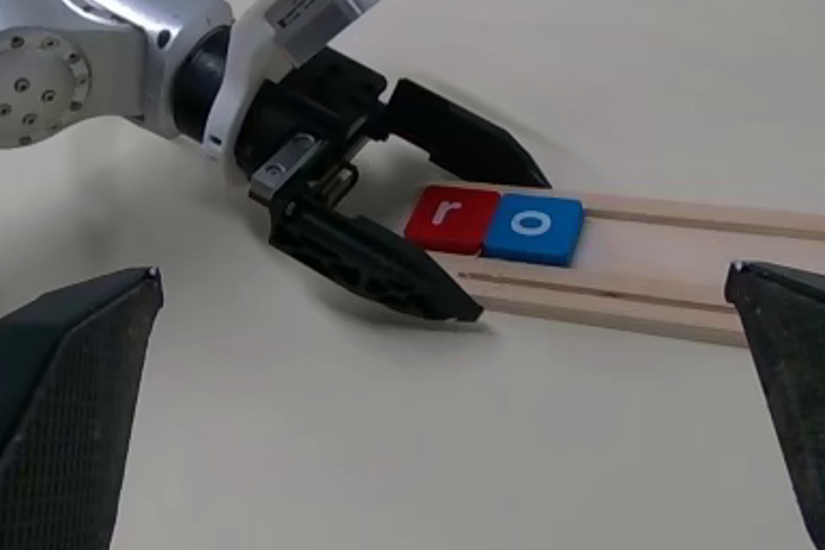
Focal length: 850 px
In reality, the blue block at 536,230 is 3.1 centimeters wide.
Side to side, the width of the red block at 450,220 is about 2.9 centimeters.
